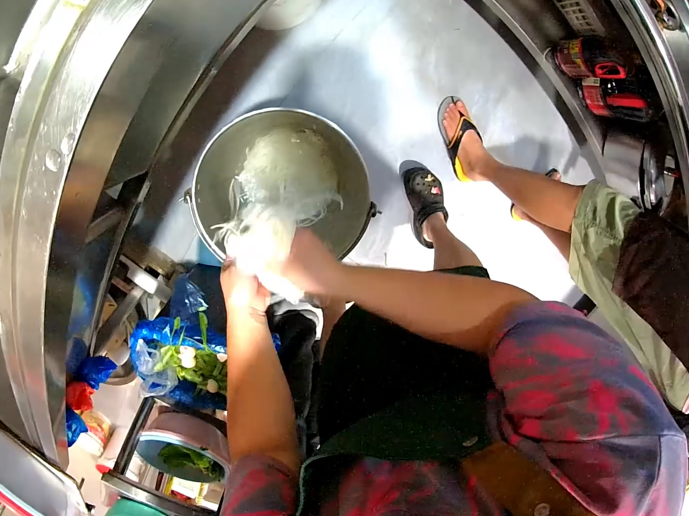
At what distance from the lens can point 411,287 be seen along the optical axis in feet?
1.106

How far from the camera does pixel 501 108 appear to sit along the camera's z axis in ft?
2.591

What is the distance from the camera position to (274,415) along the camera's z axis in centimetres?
35.2

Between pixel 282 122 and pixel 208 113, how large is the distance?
29.4 centimetres

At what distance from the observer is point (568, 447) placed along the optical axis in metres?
0.114

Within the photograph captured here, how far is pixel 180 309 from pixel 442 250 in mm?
666

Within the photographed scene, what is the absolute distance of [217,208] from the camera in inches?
26.69

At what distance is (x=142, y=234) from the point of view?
33.16 inches

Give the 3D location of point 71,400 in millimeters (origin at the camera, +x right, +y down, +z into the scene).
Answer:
(-573, 298, 399)

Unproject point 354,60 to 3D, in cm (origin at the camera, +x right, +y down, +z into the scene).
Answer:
(3.6, -54.4, 71.7)

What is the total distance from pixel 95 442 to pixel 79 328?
1.651m

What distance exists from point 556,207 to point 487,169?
277mm

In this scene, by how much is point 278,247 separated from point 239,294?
0.092 metres

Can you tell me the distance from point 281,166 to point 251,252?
1.400ft

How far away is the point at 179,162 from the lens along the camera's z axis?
851mm

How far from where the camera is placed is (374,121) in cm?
80.1

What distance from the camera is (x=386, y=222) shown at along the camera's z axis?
941 mm

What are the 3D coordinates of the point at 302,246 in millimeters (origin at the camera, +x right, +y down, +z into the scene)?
(-50, -14, 360)
